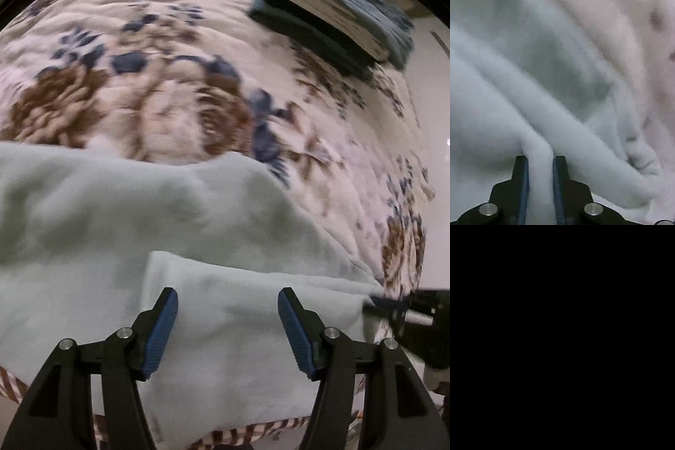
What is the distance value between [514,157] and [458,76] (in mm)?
53

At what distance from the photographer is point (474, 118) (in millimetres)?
118

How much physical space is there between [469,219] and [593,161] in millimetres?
70

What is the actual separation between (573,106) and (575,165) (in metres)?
0.037

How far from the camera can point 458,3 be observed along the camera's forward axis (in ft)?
0.440

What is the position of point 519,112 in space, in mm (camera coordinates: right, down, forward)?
(-22, 0, 123)

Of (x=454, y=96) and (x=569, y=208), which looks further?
(x=454, y=96)

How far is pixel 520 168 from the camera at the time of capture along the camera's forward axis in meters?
0.105

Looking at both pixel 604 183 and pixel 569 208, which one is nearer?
pixel 569 208

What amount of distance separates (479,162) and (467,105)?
0.033 meters

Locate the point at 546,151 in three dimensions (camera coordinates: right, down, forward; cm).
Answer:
(-0.8, 1.9, 11.5)

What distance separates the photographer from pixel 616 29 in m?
0.139

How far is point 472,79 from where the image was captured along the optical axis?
11.9 cm

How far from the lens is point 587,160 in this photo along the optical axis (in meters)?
0.120

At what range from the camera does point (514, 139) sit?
4.59 inches

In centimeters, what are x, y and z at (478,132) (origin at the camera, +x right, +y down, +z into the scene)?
(-4.4, 1.1, 11.9)

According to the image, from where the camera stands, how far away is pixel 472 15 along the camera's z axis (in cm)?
13.5

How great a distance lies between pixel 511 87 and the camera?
12.4 centimetres

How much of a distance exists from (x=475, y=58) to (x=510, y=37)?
0.99 inches
